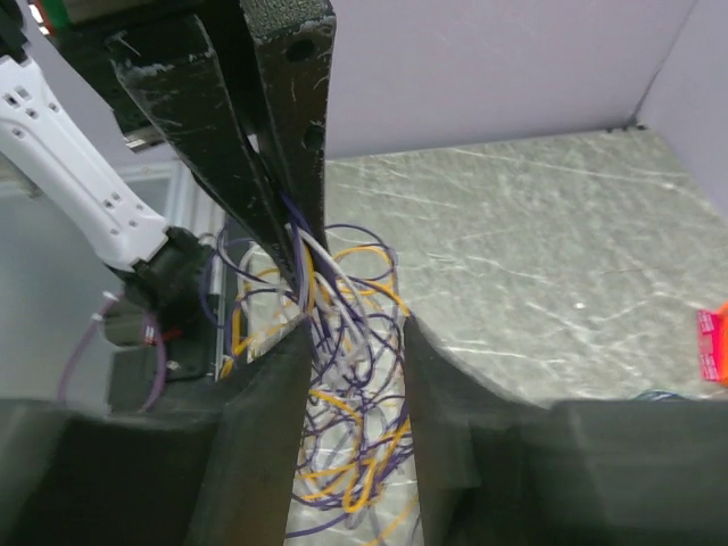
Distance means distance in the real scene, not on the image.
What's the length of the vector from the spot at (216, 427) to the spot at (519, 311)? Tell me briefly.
Around 56.6 centimetres, point to point.
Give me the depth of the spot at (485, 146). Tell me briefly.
That's 76.7 centimetres.
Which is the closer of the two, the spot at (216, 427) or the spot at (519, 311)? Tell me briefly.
The spot at (216, 427) is nearer the lens.
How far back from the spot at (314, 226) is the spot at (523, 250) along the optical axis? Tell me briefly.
Just about 47.4 centimetres.
